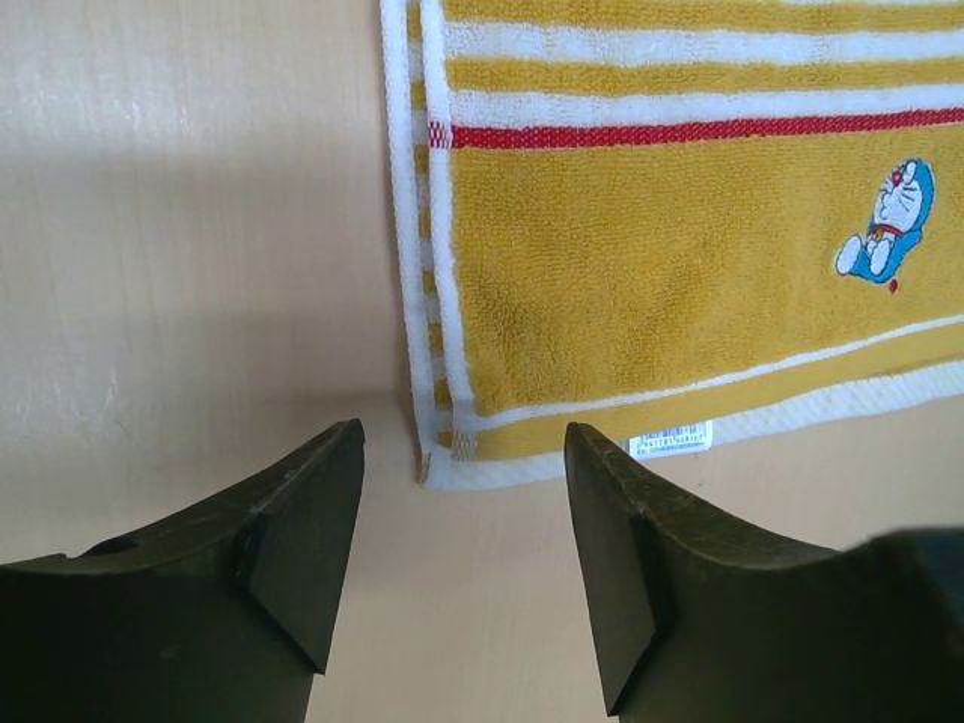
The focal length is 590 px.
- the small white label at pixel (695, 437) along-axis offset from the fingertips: 1.3 inches.
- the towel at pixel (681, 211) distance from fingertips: 3.8 inches.
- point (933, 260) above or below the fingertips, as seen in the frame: Above.
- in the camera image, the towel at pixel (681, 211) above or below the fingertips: Above.
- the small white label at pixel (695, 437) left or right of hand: Right.
